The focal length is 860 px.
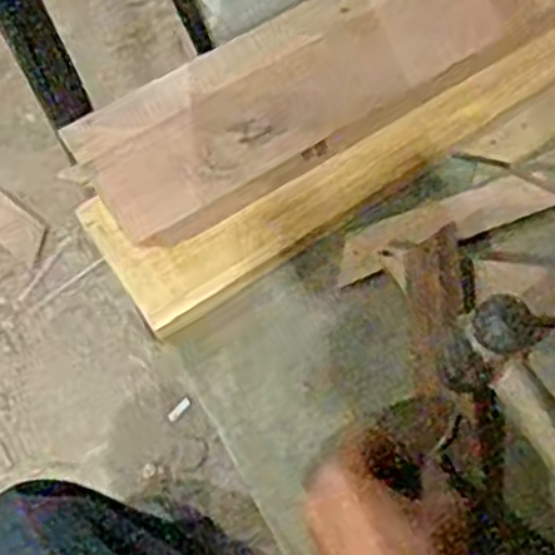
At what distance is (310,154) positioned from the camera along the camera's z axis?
0.567m

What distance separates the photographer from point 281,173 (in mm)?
563

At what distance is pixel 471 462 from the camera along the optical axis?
0.466 m

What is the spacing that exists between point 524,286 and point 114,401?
0.565 m

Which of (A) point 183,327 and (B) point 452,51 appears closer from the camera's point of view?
(A) point 183,327

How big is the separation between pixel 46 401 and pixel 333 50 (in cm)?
57.3

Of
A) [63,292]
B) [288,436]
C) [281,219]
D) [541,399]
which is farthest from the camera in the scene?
[63,292]

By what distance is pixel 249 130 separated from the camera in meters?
0.561

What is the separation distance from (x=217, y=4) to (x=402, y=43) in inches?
5.24

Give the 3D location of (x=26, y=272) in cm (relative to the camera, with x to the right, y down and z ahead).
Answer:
(-30.1, -0.7, 105.8)

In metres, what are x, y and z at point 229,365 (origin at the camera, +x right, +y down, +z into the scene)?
(-0.029, 0.054, 0.534)

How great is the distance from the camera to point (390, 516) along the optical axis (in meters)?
0.410

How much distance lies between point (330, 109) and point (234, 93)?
0.213ft

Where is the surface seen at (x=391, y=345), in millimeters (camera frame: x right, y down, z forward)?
(70, 42, 526)

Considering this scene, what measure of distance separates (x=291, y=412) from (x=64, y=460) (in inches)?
19.83

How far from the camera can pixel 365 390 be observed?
514mm

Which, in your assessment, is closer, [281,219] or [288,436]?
[288,436]

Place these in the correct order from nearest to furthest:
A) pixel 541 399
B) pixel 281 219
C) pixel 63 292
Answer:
pixel 541 399
pixel 281 219
pixel 63 292

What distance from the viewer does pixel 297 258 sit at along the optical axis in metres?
0.563

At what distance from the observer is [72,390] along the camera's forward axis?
984mm

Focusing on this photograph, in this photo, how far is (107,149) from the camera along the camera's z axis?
556 mm

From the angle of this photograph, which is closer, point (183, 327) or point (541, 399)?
point (541, 399)

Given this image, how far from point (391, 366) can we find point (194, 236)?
0.149 meters
